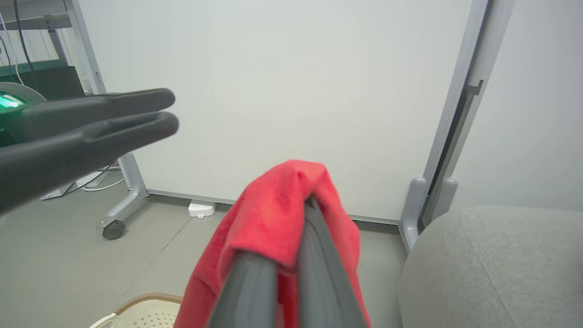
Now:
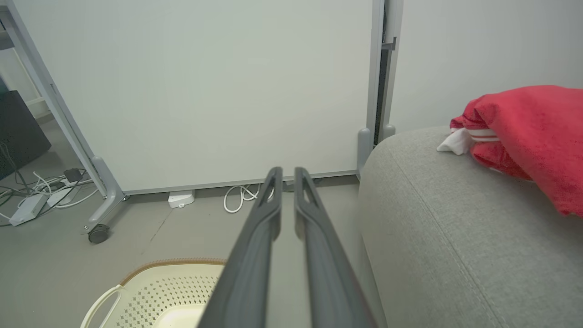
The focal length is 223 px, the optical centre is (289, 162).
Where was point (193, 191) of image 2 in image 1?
[214, 204]
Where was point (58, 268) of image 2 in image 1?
[67, 258]
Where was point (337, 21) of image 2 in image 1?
[415, 52]
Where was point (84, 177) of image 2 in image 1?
[115, 163]
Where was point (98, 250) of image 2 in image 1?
[109, 248]
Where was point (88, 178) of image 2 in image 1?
[118, 165]
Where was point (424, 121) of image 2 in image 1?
[494, 182]
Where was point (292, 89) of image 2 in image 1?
[344, 120]
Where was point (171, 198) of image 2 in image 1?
[192, 206]
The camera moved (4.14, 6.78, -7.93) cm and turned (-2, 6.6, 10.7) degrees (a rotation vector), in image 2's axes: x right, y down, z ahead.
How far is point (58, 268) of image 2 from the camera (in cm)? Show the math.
Match in image 1: (67, 258)
Lens distortion: too large to triangulate
Depth by eye ≈ 65.9 cm
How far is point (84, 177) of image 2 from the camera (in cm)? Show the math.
Match in image 1: (115, 163)
Lens distortion: too large to triangulate
Depth by eye ≈ 111.8 cm
